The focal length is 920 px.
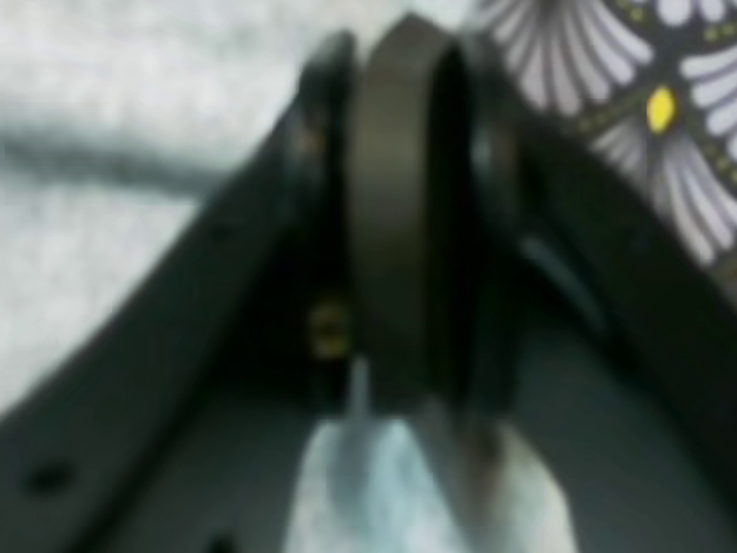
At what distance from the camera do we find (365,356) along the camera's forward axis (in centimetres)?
9.9

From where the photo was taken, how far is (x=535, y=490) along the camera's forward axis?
4.47 inches

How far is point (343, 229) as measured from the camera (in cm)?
9.5

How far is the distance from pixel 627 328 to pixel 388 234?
2.8 centimetres

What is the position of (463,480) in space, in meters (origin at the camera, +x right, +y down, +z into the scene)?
(0.012, 0.024, 0.113)

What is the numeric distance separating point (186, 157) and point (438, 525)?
0.055 meters

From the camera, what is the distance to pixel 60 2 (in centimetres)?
12.2

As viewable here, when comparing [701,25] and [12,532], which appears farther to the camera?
[701,25]

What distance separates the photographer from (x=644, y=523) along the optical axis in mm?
71

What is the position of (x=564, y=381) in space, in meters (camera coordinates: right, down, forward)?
(0.018, 0.010, 0.085)

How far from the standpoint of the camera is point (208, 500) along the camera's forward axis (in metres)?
0.073

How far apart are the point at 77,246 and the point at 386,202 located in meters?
0.050

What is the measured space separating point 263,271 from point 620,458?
0.111 ft

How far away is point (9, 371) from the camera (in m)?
0.120

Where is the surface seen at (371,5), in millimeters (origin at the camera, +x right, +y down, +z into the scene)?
(1, -37, 121)

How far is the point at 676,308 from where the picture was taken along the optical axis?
74mm

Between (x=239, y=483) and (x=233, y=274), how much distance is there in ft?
0.057

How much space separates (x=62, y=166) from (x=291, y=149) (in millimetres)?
41

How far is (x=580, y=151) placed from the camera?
0.094 metres

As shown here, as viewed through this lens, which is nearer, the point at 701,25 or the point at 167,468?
the point at 167,468
